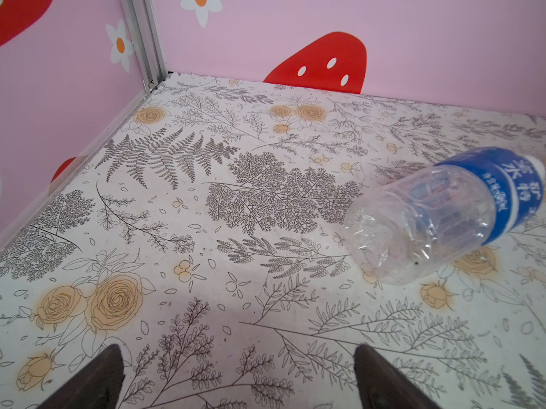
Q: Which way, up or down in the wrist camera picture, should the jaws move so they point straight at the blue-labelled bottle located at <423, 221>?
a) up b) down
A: a
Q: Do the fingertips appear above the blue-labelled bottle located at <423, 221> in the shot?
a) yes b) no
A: b
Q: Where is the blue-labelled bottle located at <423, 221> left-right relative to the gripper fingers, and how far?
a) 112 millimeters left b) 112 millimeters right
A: b
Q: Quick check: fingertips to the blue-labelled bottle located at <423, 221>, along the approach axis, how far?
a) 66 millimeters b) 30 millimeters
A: a
